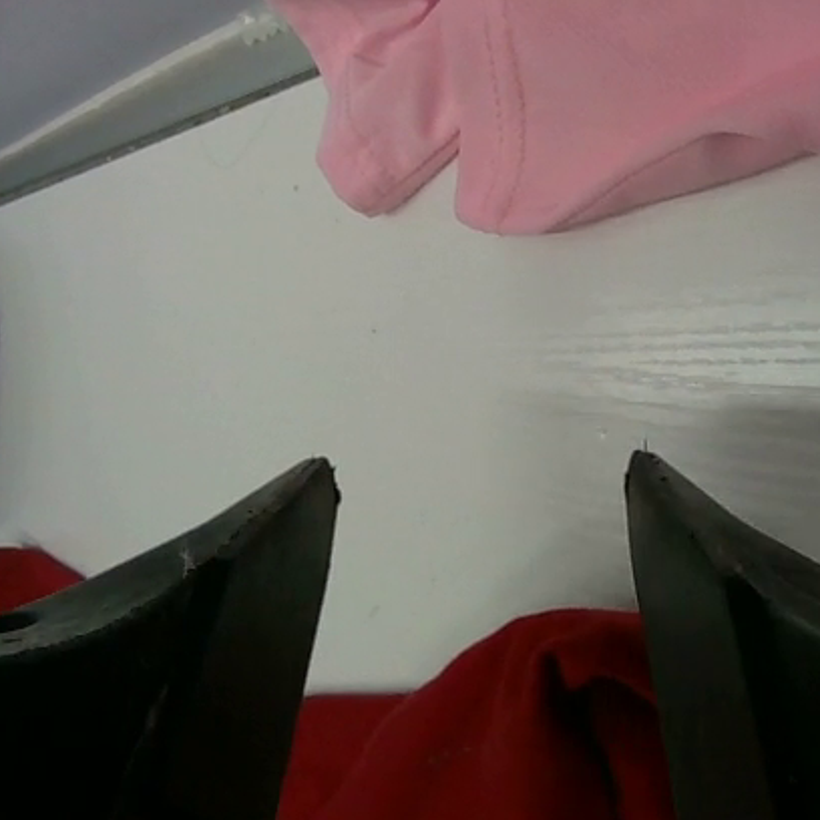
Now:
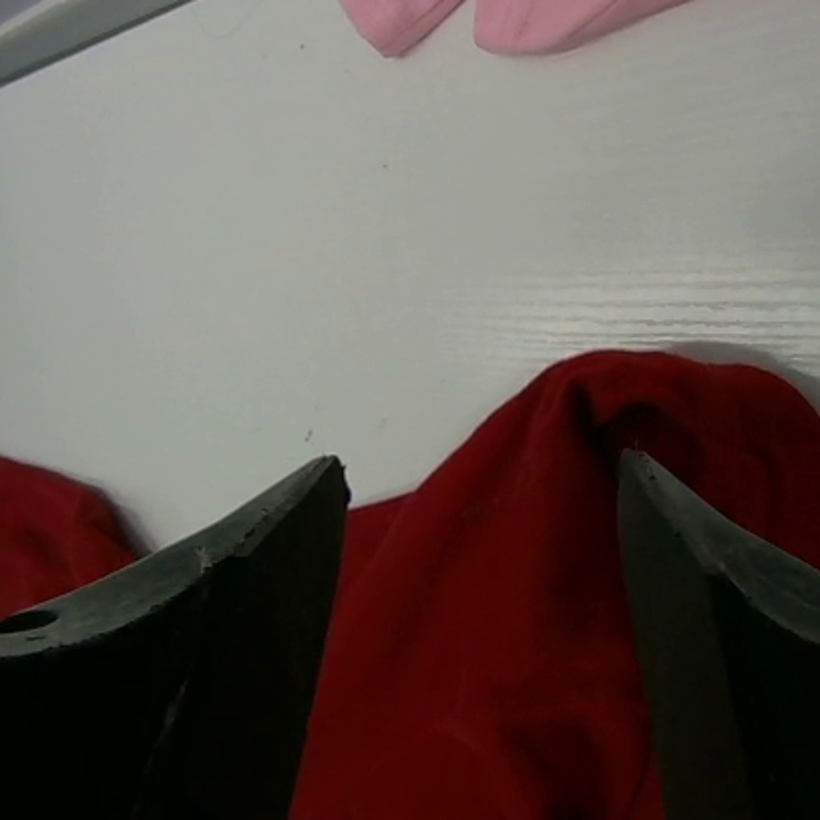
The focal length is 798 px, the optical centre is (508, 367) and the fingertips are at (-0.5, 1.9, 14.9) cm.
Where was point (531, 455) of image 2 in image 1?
[501, 715]
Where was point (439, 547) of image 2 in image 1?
[409, 786]
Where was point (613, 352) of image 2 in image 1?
[584, 606]
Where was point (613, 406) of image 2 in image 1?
[581, 678]
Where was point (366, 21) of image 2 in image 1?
[344, 183]
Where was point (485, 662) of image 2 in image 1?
out of view
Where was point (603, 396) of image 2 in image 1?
[572, 668]
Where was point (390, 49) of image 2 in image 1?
[373, 211]
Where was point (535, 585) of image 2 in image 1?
out of view
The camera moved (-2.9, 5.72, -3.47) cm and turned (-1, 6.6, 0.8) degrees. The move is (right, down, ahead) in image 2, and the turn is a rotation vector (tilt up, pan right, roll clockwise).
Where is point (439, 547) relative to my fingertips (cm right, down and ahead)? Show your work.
Match in image 1: (409, 786)
Lens distortion: small
Corrected for the turn = (409, 786) rotated by (1, -6.6, -0.8) degrees = (321, 779)
Shift in y = 779 - 547 = 232 px
Pixels from centre = 779 - 367 = 412 px
Depth = (focal length * move down - pixels from centre * move ahead) / shift = (798 * 5.72 - 412 * (-3.47)) / 232 = (4564.56 - (-1429.64)) / 232 = 5994.2 / 232 = 25.8 cm
Right of the camera = (x - centre x) * depth / focal length = (439 - 508) * 25.8 / 798 = -2.2 cm
Down from the camera = (y - centre y) * depth / focal length = (547 - 367) * 25.8 / 798 = 5.8 cm
From the fingertips = (right, down, depth) - fingertips = (-2.2, 5.8, 25.8) - (-0.5, 1.9, 14.9) = (-1.7, 3.9, 10.9) cm
If I closed now, would that point be between the fingertips? no
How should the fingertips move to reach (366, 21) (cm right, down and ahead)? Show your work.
Match in image 1: (344, 183)
Lens distortion: small
Corrected for the turn = (344, 183) rotated by (1, -6.6, -0.8) degrees = (242, 165)
Shift in y = 165 - 21 = 144 px
Pixels from centre = 165 - 367 = -202 px
Depth = (focal length * move down - pixels from centre * move ahead) / shift = (798 * 5.72 - (-202) * (-3.47)) / 144 = (4564.56 - 700.94) / 144 = 3863.62 / 144 = 26.8 cm
Right of the camera: about -4.8 cm
Down from the camera: about -11.8 cm
From the fingertips = (right, down, depth) - fingertips = (-4.8, -11.8, 26.8) - (-0.5, 1.9, 14.9) = (-4.3, -13.7, 11.9) cm
If I closed now, would that point be between the fingertips? no
